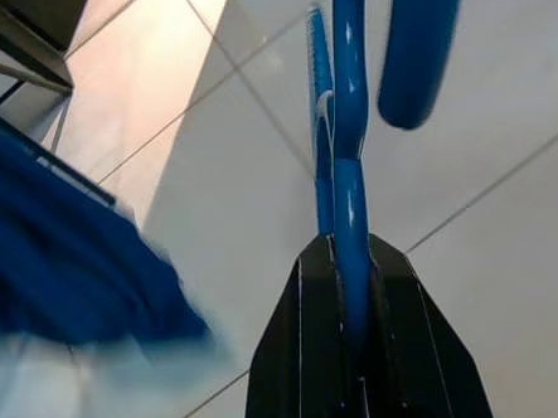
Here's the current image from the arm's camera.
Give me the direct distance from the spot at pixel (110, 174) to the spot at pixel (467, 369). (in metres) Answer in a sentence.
The distance from the spot at pixel (110, 174) to the spot at pixel (467, 369) is 1.025 meters.

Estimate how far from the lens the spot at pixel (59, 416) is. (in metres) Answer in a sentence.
The z-distance from the camera to the spot at pixel (59, 416) is 0.856 meters.

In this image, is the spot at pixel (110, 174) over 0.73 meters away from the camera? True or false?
true

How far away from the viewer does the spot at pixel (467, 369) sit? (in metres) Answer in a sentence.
The range from the camera to the spot at pixel (467, 369) is 0.072 meters.

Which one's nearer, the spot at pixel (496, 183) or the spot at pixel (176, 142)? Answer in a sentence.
Of the spot at pixel (496, 183) and the spot at pixel (176, 142), the shallower in depth is the spot at pixel (496, 183).

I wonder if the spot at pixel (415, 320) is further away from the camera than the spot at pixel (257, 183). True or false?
false

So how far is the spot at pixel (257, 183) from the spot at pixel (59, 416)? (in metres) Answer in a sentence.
A string stretched from the spot at pixel (257, 183) to the spot at pixel (59, 416) would measure 0.492 meters.

